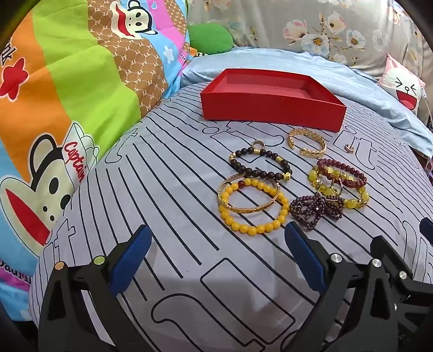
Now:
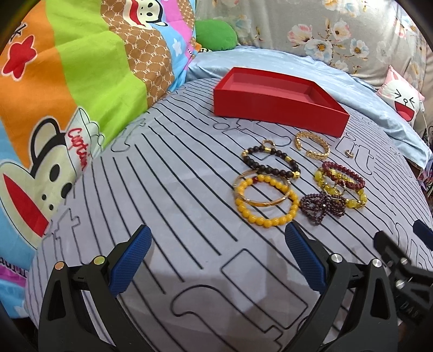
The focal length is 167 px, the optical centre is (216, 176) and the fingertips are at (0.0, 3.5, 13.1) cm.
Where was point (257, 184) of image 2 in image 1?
[244, 189]
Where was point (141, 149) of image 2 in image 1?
[131, 159]
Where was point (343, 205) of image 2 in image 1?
[340, 206]
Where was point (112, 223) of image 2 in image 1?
[103, 232]
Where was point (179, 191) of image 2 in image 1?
[164, 200]
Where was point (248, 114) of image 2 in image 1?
[238, 115]
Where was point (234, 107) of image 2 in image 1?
[224, 110]
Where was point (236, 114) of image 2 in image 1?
[227, 117]
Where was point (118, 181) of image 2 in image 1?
[109, 191]
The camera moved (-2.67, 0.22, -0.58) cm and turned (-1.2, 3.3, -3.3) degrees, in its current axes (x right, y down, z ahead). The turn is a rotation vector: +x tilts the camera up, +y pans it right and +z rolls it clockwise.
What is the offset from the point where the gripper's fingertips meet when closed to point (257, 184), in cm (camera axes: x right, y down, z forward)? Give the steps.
In image 1: (244, 189)
Lens distortion: small
Without the rotation = (244, 189) rotated by (1.2, -3.3, 3.3) degrees = (233, 187)
Disparity in x = 233 - 257 = -24 px
Pixels from centre = 233 - 216 = 17 px
Depth = (focal length × move right - pixels from centre × move ahead) / disparity = (167 × (-2.67) - 17 × (-0.58)) / (-24) = (-445.89 - (-9.86)) / (-24) = -436.03 / (-24) = 18.2 cm
Right of the camera = (x - centre x) × depth / focal length = (257 - 216) × 18.2 / 167 = 4.5 cm
Down from the camera = (y - centre y) × depth / focal length = (184 - 176) × 18.2 / 167 = 0.9 cm
From the fingertips = (right, down, depth) - fingertips = (4.5, 0.9, 18.2) - (0.0, 3.5, 13.1) = (4.5, -2.6, 5.1) cm
Between the fingers? no
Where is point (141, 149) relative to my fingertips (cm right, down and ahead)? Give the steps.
In image 1: (131, 159)
Lens distortion: too large to triangulate
Estimated depth ≈ 21.6 cm
Right of the camera ≈ -10.6 cm
Down from the camera ≈ -3.8 cm
From the fingertips = (right, down, depth) - fingertips = (-10.6, -3.8, 21.6) - (0.0, 3.5, 13.1) = (-10.6, -7.3, 8.5) cm
Between the fingers? no
